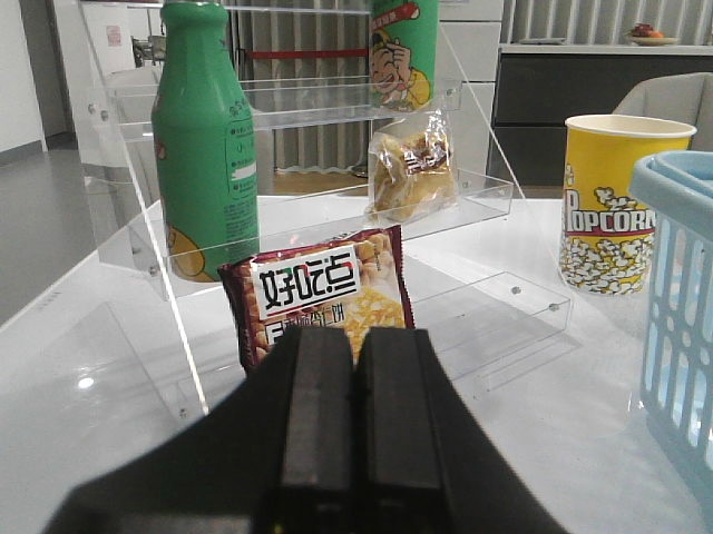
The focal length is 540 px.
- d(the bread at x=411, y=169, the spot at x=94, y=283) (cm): 38
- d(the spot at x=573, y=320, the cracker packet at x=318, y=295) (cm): 30
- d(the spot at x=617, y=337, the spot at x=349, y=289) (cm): 29
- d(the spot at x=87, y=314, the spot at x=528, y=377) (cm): 42
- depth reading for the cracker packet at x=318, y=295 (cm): 37
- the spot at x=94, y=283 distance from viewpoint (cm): 61
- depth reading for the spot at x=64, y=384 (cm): 44
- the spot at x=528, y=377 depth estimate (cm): 45
